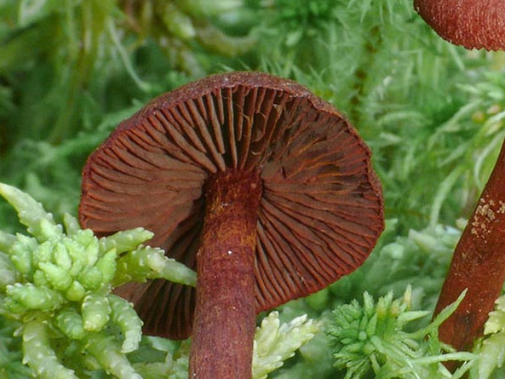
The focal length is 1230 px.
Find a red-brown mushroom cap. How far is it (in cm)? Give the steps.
Position in the image: (247, 139)
Endpoints: (83, 185), (380, 190)
Span in pixels = √((380 - 83)² + (190 - 185)²) = 297 px
Actual span ≈ 3.8 cm
Distance = focal length × actual span / span in pixels = 1230 × 3.8 / 297 = 15.7 cm
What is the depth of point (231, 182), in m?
0.16
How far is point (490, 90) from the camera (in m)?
0.19
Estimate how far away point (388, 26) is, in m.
0.18
